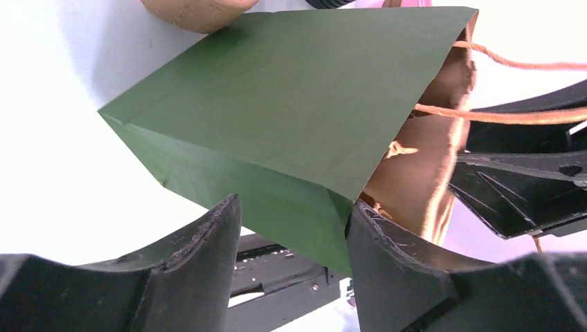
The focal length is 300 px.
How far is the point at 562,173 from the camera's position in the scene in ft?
0.540

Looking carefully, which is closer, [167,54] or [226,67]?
[226,67]

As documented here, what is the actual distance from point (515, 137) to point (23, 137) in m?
0.412

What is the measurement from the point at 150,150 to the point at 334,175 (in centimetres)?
18.6

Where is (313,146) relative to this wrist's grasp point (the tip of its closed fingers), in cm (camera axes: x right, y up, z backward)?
(1.1, 2.9, -0.6)

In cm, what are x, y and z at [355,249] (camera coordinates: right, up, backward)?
(2.4, -3.3, -11.9)

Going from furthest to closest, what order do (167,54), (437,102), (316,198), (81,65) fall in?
1. (167,54)
2. (81,65)
3. (437,102)
4. (316,198)

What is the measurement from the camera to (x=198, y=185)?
0.776 ft

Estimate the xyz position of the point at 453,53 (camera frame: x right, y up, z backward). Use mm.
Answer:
(109, 78, -203)

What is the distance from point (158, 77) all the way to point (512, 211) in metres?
0.327

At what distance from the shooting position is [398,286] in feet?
0.235

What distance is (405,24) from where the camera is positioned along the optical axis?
217 millimetres

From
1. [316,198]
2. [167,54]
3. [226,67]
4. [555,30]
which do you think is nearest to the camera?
[316,198]

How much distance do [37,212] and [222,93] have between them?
21.0cm

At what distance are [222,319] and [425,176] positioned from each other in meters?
0.121

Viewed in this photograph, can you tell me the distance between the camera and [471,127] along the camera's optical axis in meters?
0.228

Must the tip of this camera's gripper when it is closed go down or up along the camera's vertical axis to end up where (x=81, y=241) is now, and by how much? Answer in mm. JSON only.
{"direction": "down", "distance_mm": 57}

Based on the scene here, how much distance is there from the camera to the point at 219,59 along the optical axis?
11.06 inches

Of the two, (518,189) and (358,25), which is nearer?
(518,189)

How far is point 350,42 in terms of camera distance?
0.729ft

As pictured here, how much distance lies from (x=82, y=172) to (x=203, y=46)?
0.588 ft

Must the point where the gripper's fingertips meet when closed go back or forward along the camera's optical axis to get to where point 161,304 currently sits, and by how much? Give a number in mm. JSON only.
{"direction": "back", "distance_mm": 88}

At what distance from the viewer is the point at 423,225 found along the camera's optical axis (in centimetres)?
14.6

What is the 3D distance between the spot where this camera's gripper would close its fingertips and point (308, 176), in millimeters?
17

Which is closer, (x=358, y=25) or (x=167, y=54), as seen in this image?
(x=358, y=25)

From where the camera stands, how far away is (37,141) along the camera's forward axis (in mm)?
270

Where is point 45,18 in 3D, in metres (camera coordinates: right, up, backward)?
(-0.232, 0.138, -0.274)
